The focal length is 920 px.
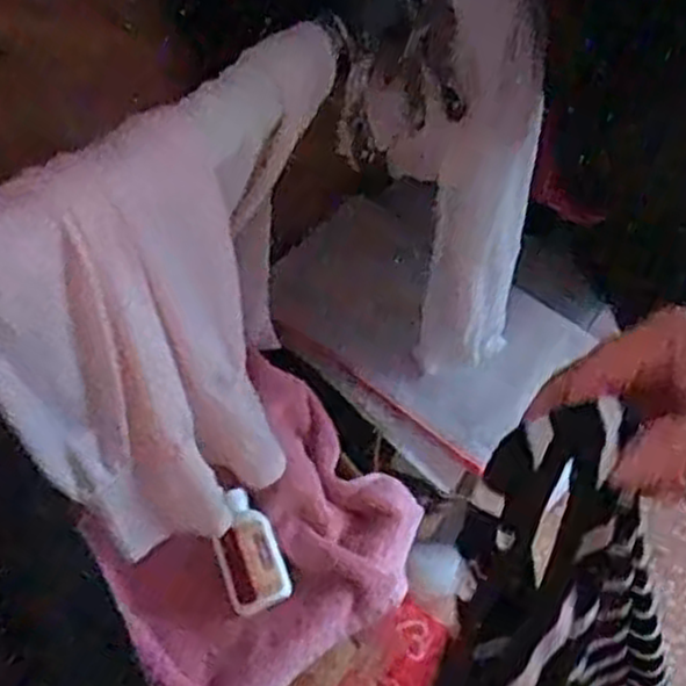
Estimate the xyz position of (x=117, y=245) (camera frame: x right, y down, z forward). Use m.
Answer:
(-0.112, -0.048, 0.456)

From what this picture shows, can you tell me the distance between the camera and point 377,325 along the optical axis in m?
0.87

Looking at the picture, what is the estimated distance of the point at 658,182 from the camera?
81.1cm

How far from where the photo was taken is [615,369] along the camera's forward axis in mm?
353

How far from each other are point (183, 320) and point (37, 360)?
85 mm

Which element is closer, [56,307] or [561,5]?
[56,307]

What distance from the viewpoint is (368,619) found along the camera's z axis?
2.422ft

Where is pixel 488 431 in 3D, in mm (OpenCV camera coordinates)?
(145, 88, 922)

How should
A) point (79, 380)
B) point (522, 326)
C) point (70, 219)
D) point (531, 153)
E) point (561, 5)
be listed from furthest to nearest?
point (522, 326) > point (531, 153) > point (561, 5) > point (79, 380) > point (70, 219)

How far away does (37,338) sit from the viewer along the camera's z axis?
0.46 meters

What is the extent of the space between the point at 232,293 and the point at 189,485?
127 millimetres

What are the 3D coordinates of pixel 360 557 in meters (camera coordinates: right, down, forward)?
(0.014, 0.173, 0.749)

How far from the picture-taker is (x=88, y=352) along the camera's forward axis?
485 mm

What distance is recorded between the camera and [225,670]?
27.56 inches

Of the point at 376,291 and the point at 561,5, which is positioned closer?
the point at 561,5

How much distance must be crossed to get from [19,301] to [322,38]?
0.735ft

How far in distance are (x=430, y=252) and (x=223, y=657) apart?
0.38 m

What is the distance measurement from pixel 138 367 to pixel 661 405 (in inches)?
11.18

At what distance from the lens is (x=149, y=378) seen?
51.7cm

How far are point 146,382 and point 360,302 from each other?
1.205 feet

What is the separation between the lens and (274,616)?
0.72m

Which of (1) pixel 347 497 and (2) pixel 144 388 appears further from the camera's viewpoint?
(1) pixel 347 497

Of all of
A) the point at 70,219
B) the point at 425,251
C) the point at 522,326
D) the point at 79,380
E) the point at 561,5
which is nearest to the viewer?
the point at 70,219
